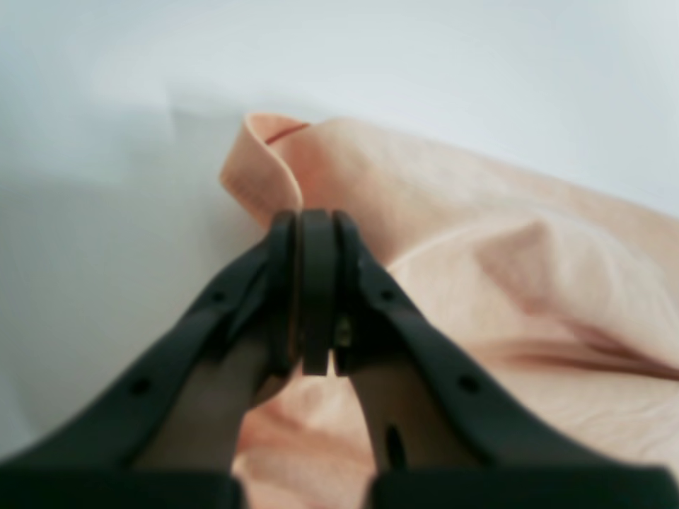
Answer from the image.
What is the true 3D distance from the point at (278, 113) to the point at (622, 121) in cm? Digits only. 17.8
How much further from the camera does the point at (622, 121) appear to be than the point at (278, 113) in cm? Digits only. 6.4
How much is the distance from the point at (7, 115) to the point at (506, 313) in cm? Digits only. 19.9
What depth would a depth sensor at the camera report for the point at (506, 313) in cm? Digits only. 16.4
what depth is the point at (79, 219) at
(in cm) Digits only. 12.2
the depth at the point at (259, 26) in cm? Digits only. 15.3
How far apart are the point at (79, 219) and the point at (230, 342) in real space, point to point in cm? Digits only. 8.3
